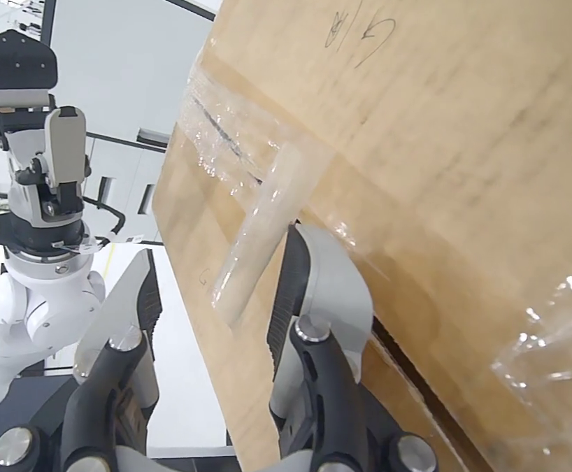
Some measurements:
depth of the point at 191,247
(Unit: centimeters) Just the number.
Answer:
24.4
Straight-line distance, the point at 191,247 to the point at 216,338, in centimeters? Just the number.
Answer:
7.1
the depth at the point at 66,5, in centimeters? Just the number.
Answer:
56.9
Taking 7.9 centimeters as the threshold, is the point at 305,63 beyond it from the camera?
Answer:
yes
